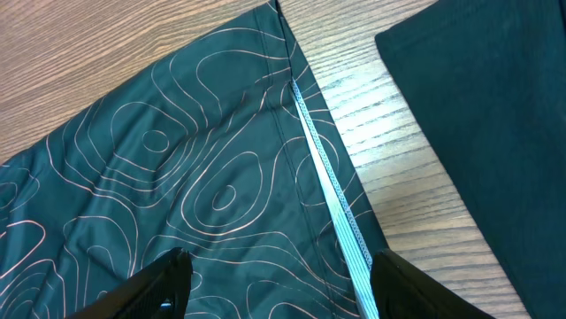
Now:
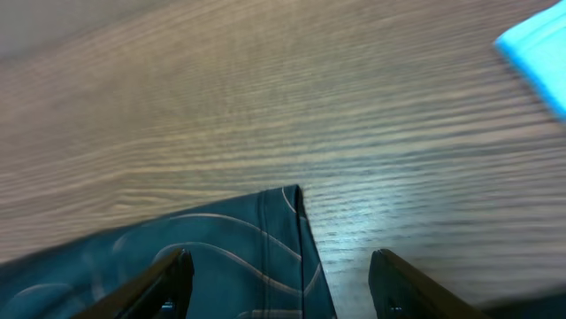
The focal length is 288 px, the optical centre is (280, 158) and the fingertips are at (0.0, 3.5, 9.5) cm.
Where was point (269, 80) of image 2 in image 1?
out of view
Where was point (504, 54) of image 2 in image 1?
out of view
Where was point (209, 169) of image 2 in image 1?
[216, 7]
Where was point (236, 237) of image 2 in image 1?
[244, 39]
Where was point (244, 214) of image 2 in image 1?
[247, 24]
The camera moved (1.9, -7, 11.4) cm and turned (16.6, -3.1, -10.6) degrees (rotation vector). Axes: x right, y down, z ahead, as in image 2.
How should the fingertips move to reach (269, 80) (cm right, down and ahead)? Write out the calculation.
In image 1: out of view, so can't triangulate
Depth by eye ≈ 18.0 cm
Right of the camera = (x - centre x) · depth / focal length = (269 - 280) · 18.0 / 288 = -0.7 cm
Down from the camera = (y - centre y) · depth / focal length = (80 - 158) · 18.0 / 288 = -4.9 cm
From the fingertips = (right, down, depth) - fingertips = (-0.7, -4.9, 18.0) - (0.0, 3.5, 9.5) = (-0.7, -8.4, 8.5) cm
Between the fingers? no
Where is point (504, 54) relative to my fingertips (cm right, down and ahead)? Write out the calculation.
In image 1: out of view, so can't triangulate
Depth by eye ≈ 14.2 cm
Right of the camera ≈ 11.2 cm
Down from the camera ≈ -5.2 cm
From the fingertips = (right, down, depth) - fingertips = (11.2, -5.2, 14.2) - (0.0, 3.5, 9.5) = (11.2, -8.7, 4.7) cm
Between the fingers? no
